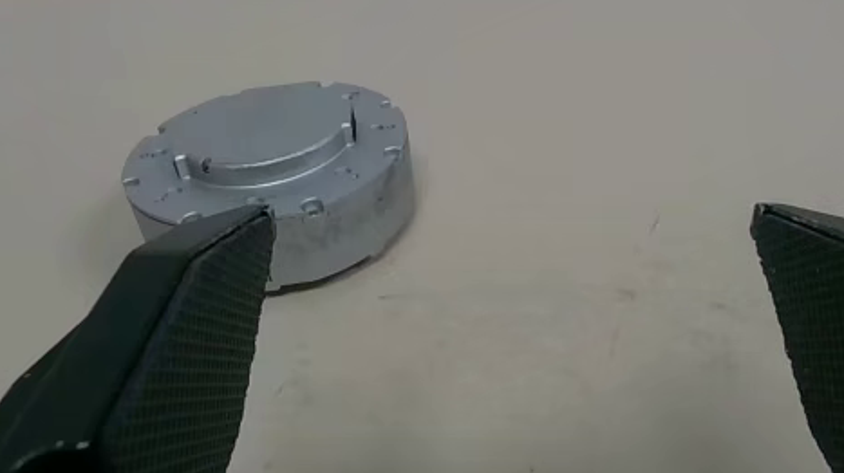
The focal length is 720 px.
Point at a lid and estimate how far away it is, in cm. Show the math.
Pixel: (257, 132)
Opposite edges: (135, 215), (410, 160)
Apparent span = √((410 − 135)² + (215 − 160)²) = 280 px
Actual span ≈ 7.2 cm
Depth = focal length × actual span / apparent span = 720 × 7.2 / 280 = 18.5 cm
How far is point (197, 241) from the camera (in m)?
0.081
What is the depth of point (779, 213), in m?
0.095
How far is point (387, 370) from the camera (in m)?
0.164
